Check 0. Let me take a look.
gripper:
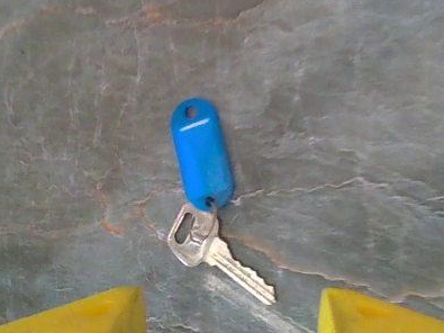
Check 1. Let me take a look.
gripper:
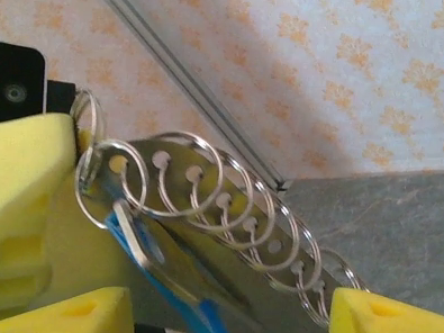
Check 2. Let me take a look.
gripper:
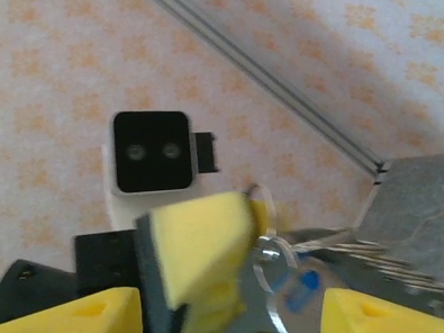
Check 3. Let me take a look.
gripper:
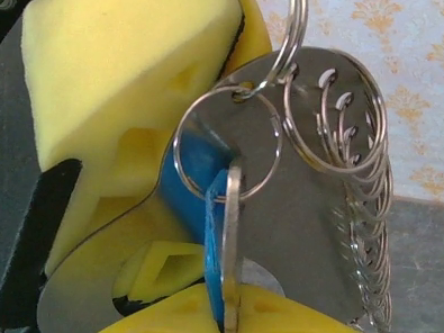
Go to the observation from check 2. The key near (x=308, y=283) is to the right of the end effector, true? yes
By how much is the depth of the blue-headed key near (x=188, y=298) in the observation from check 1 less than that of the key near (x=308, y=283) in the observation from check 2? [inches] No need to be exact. 1in
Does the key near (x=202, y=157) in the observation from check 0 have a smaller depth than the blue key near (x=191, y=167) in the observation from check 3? no
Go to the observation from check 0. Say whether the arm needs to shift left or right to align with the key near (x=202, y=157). left
